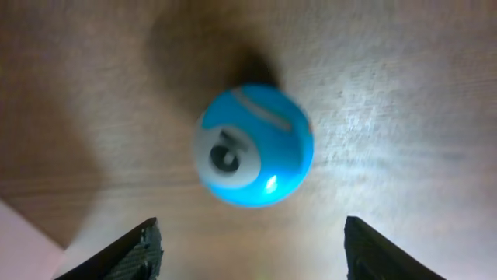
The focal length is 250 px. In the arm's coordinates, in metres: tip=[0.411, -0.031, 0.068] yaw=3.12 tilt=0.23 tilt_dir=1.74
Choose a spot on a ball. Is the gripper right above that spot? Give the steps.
Ball: pixel (254, 145)
Spot straight below the gripper: (244, 194)
Gap right in the picture ~ 0.005 m
Gap up in the picture ~ 0.021 m
Picture right, in the arm's axes = (cos(yaw), sin(yaw)) = (cos(3.12), sin(3.12)) = (-1.000, 0.022)
Picture up, in the arm's axes = (-sin(yaw), cos(yaw)) = (-0.022, -1.000)
Move = gap right * picture right + gap up * picture up = 0.005 * (-1.000, 0.022) + 0.021 * (-0.022, -1.000) = (-0.005, -0.021) m
New position = tip + move = (0.411, -0.031) + (-0.005, -0.021) = (0.406, -0.052) m
Length of the move = sqrt((-0.005)**2 + (-0.021)**2) = 0.022 m
Lined up (within 0.02 m)? 0.022 >= 0.02, so no
